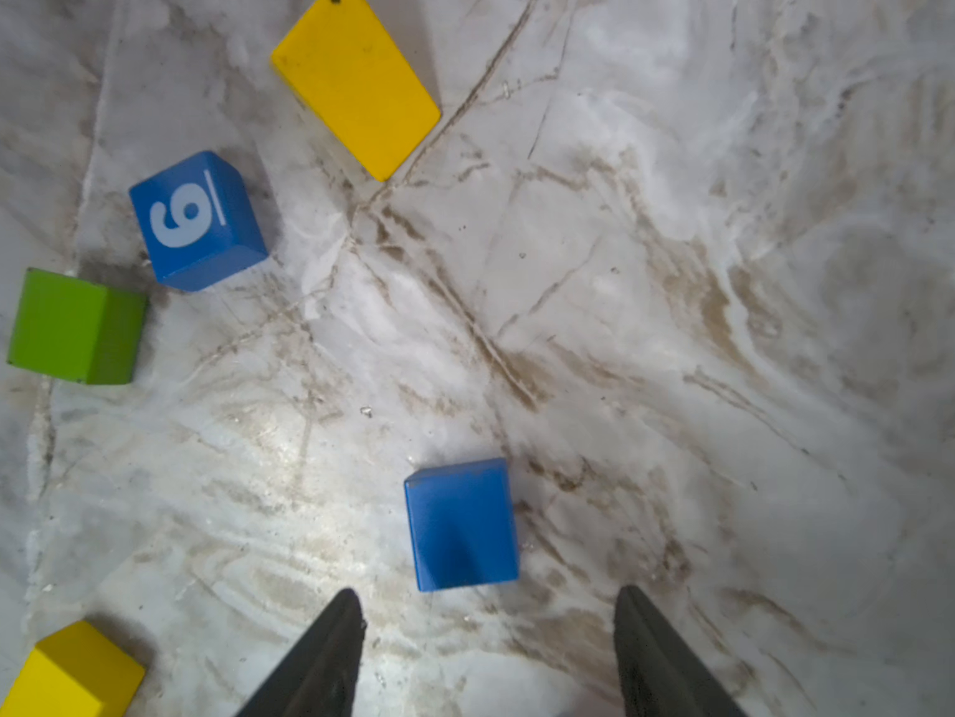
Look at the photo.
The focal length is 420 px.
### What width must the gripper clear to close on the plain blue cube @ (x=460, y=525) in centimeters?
about 3.0 cm

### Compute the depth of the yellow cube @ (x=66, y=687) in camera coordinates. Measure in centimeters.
about 12.7 cm

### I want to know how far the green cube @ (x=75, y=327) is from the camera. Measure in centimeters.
about 13.0 cm

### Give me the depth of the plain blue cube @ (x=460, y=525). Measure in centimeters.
about 11.8 cm

